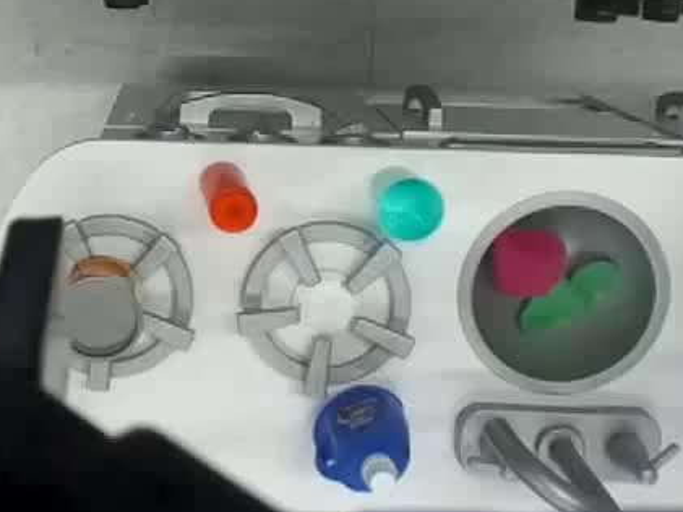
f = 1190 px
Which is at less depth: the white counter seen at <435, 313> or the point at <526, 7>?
white counter seen at <435, 313>
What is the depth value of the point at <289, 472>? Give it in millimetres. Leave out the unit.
993
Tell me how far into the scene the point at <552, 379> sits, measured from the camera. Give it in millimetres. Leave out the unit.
976
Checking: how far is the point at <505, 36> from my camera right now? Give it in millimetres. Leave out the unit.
1376
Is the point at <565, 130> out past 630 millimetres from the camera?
yes
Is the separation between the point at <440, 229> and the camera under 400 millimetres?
no
